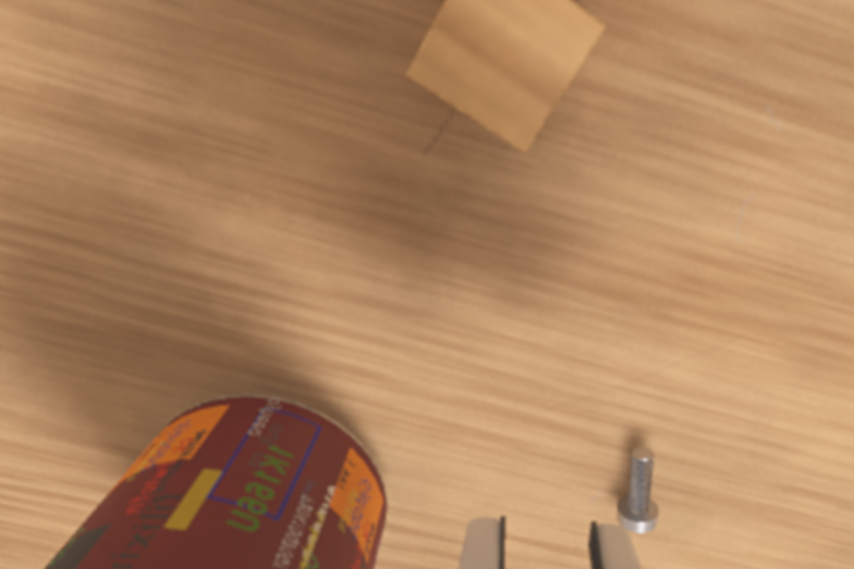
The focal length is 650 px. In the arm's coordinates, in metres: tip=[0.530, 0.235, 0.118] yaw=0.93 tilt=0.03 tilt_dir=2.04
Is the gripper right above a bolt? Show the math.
Bolt: pixel (638, 501)
Spot straight below the gripper: (536, 384)
Offset right in the image ~ 0.029 m
Offset up in the image ~ -0.029 m
Image right, in the arm's axes = (cos(yaw), sin(yaw)) = (cos(0.93), sin(0.93)) = (0.598, 0.802)
Image up, in the arm's axes = (-sin(yaw), cos(yaw)) = (-0.802, 0.598)
Move = offset right * image right + offset up * image up = 0.029 * (0.598, 0.802) + (-0.029) * (-0.802, 0.598) = (0.041, 0.006) m
Goal = tip + move = (0.530, 0.235) + (0.041, 0.006) = (0.571, 0.241) m
Distance to move = sqrt(0.041**2 + 0.006**2) = 0.041 m
Lined up (within 0.02 m)? 0.041 >= 0.02, so no
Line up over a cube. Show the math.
Cube: pixel (504, 45)
Spot straight below the gripper: (536, 384)
Offset right in the image ~ -0.012 m
Offset up in the image ~ 0.080 m
Image right, in the arm's axes = (cos(yaw), sin(yaw)) = (cos(0.93), sin(0.93)) = (0.598, 0.802)
Image up, in the arm's axes = (-sin(yaw), cos(yaw)) = (-0.802, 0.598)
Move = offset right * image right + offset up * image up = -0.012 * (0.598, 0.802) + 0.080 * (-0.802, 0.598) = (-0.071, 0.038) m
Goal = tip + move = (0.530, 0.235) + (-0.071, 0.038) = (0.459, 0.273) m
Distance to move = sqrt((-0.071)**2 + 0.038**2) = 0.081 m
Lined up before the move (within 0.02 m)? 0.081 >= 0.02, so no
